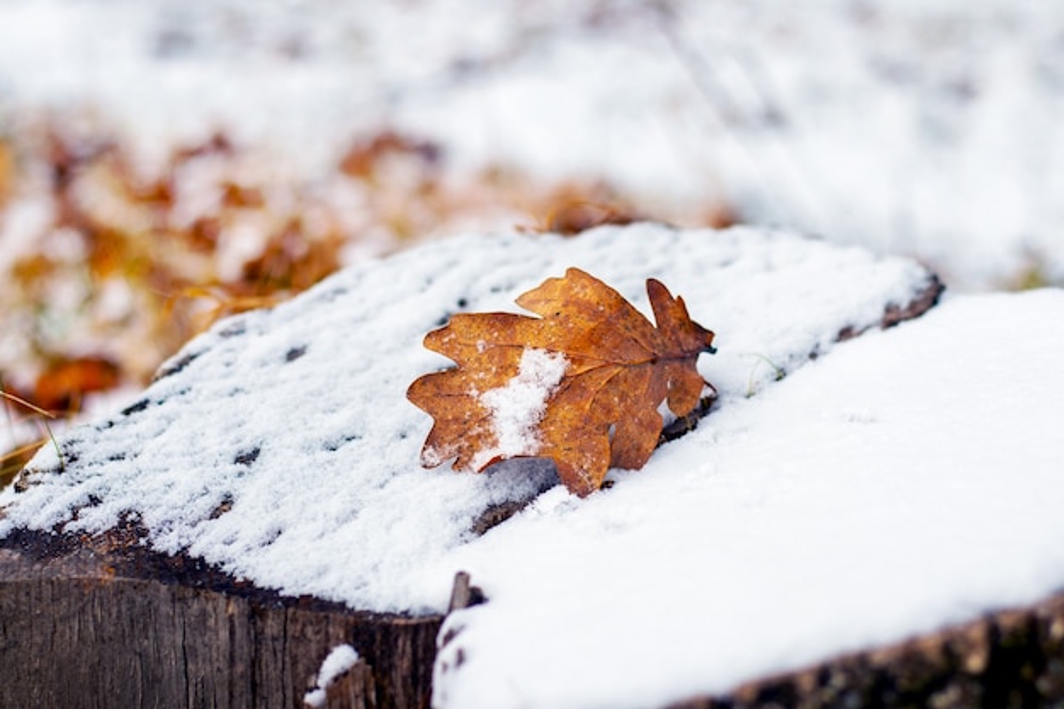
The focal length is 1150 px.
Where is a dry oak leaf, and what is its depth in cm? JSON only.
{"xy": [563, 381], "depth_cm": 35.9}
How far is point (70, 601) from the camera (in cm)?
33.8
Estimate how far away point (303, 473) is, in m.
0.368
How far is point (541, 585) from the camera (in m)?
0.305
